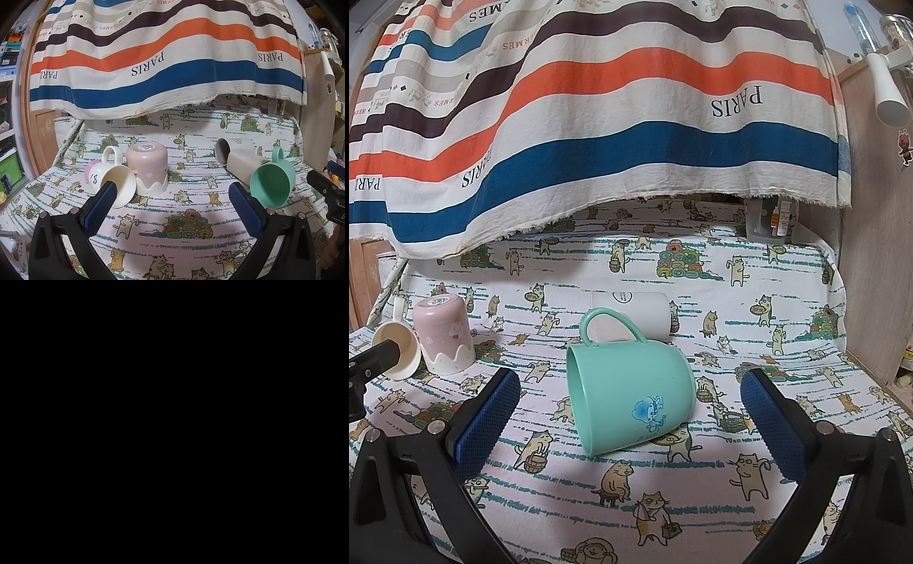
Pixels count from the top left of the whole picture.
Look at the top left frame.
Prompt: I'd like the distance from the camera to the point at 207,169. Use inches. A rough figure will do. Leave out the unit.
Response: 14

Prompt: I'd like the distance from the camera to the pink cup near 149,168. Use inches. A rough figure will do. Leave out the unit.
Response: 9

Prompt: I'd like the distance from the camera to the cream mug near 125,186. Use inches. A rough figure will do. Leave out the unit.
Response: 10

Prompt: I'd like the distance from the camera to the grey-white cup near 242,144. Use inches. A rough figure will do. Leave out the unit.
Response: 14

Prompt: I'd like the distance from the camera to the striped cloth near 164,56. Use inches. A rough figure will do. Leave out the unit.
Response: 12

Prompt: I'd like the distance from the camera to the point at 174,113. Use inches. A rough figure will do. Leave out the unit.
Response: 16

